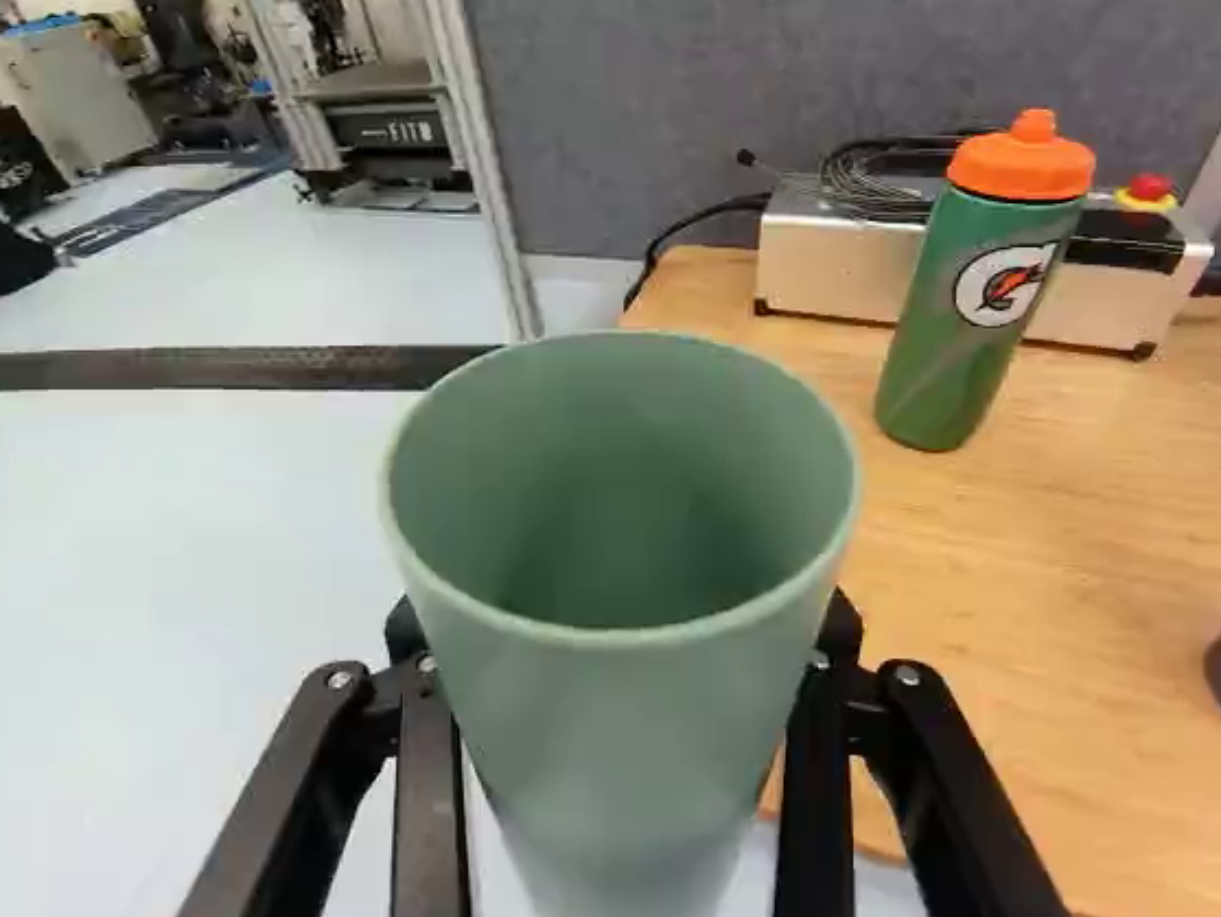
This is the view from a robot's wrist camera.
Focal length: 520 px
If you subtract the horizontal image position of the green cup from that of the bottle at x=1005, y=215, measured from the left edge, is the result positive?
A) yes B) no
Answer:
A
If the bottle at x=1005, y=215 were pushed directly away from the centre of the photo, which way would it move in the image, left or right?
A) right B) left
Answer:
A
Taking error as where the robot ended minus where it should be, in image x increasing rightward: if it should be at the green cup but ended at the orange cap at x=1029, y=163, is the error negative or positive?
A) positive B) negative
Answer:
A
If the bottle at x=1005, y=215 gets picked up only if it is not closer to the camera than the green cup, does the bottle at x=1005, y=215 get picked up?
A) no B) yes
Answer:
B
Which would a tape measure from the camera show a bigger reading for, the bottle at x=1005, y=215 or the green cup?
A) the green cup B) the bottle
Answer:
B
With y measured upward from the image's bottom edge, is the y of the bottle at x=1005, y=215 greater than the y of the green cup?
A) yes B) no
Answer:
A
